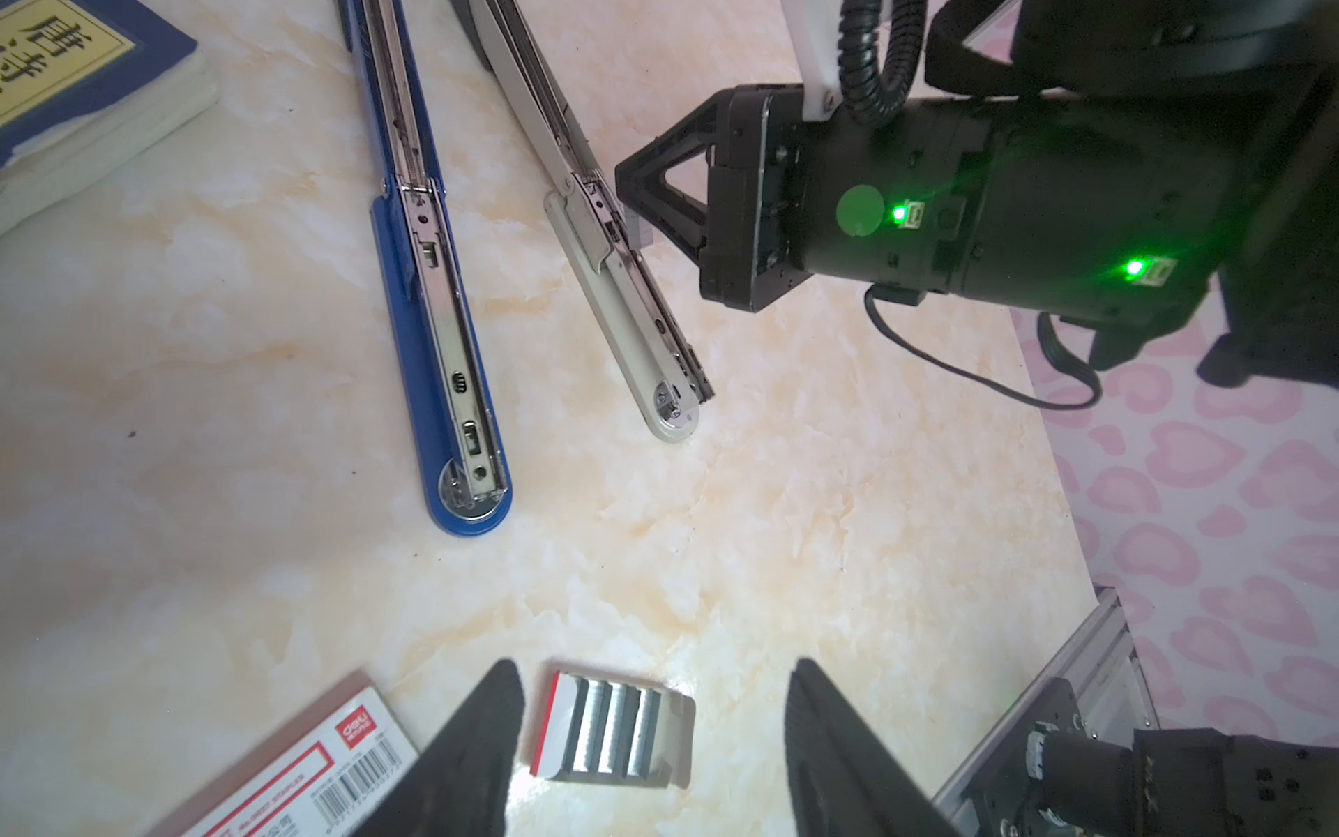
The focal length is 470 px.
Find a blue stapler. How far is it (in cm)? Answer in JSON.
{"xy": [467, 480], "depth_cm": 19.1}
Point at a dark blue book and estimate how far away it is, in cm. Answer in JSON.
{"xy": [104, 77], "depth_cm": 16.5}
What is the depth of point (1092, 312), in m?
0.13
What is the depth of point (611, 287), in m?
0.28
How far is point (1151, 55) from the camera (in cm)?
9.9
